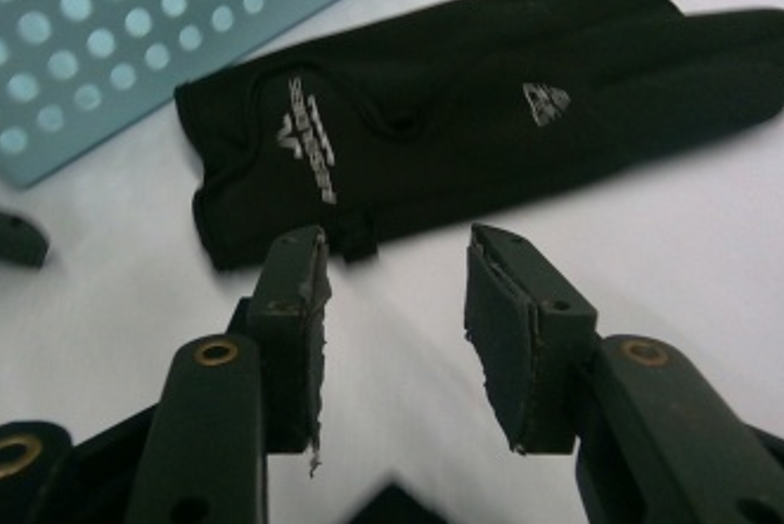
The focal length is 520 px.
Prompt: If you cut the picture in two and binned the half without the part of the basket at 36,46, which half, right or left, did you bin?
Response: Right

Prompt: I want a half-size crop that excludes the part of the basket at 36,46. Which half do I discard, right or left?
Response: Left

